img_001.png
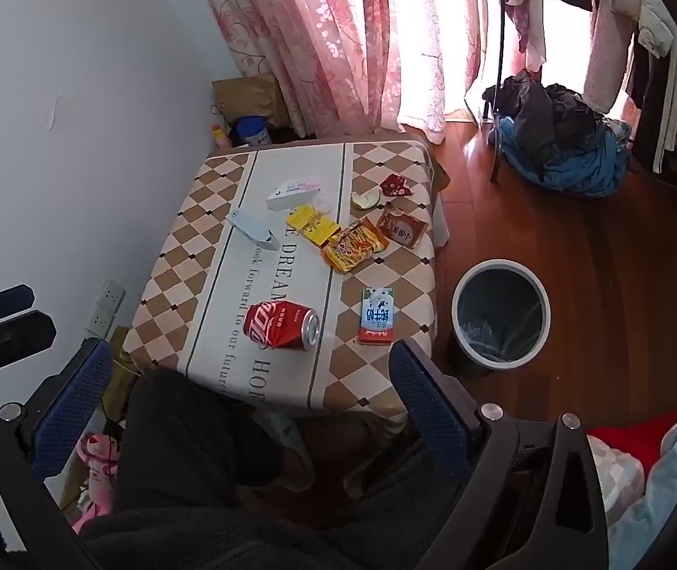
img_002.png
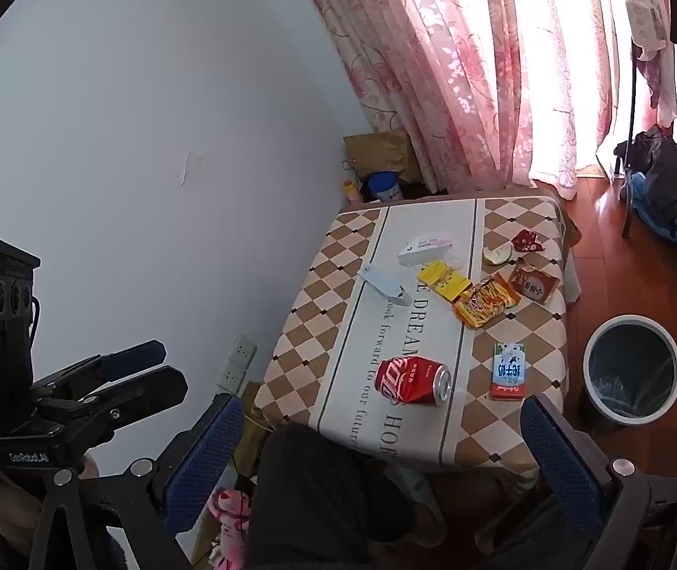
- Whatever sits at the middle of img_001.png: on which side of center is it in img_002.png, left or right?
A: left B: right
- B
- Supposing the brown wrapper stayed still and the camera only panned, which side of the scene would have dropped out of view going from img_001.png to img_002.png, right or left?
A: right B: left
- A
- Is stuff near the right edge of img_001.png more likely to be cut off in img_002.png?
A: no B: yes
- B
